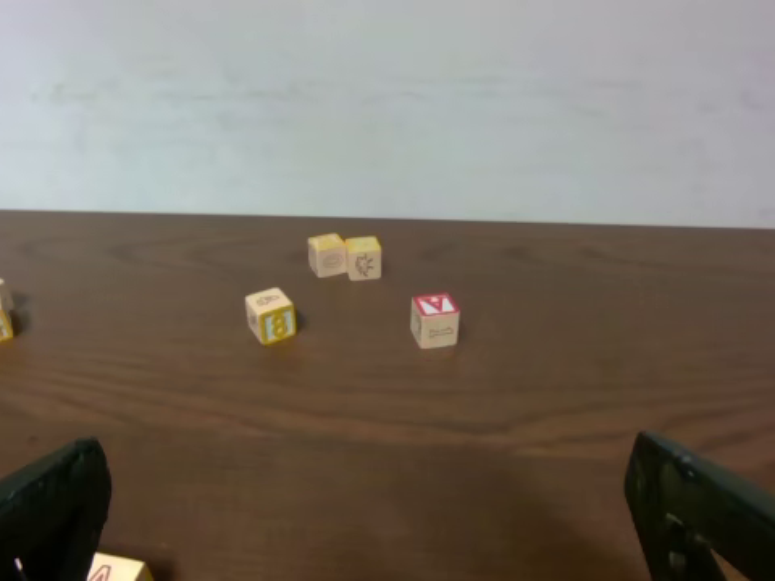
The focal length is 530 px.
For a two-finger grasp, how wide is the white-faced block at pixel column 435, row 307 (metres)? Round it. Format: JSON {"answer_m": 0.03}
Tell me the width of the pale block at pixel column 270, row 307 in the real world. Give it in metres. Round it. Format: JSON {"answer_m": 0.04}
